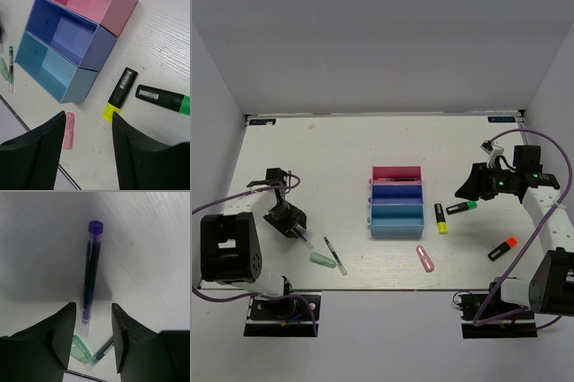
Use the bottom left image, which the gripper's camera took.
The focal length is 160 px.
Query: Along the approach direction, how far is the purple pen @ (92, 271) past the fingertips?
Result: 0.9 cm
